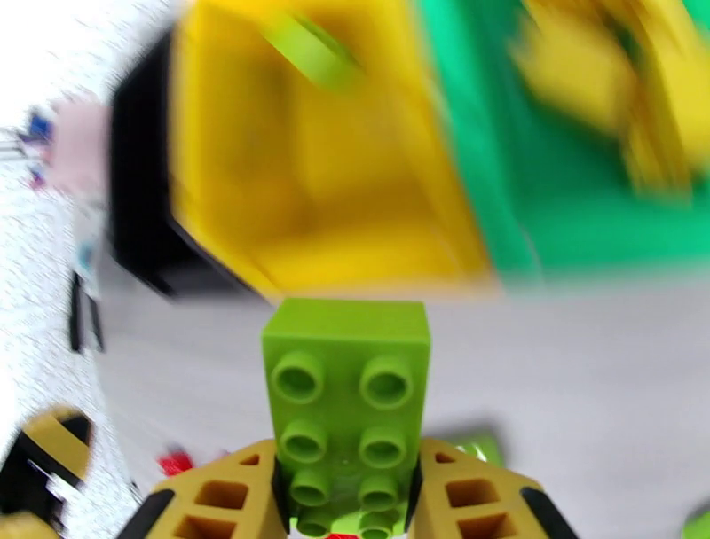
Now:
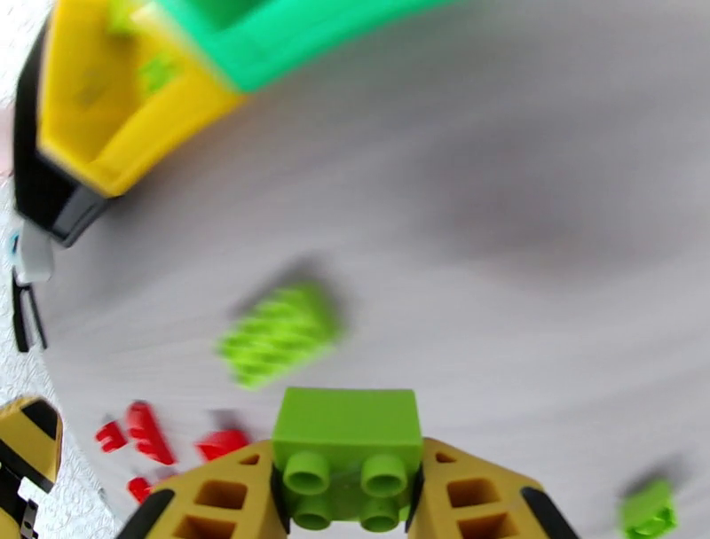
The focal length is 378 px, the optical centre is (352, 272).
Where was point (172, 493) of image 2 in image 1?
on the gripper
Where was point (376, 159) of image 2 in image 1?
[587, 361]
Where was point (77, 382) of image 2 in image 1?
[142, 402]
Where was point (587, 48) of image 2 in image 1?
out of view
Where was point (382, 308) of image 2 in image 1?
[546, 466]
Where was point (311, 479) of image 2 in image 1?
on the gripper
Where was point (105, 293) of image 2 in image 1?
[213, 353]
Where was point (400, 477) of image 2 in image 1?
on the gripper
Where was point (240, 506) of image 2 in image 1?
on the gripper
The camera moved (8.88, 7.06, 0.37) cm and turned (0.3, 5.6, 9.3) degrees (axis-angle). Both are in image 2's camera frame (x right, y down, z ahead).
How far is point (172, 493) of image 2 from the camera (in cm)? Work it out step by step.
Match in image 1: it moves with the camera, so can't triangulate
Depth ≈ 5.8 cm
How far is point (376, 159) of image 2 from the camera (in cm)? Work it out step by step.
Match in image 1: (587, 361)
Lens distortion: too large to triangulate
Depth ≈ 14.8 cm
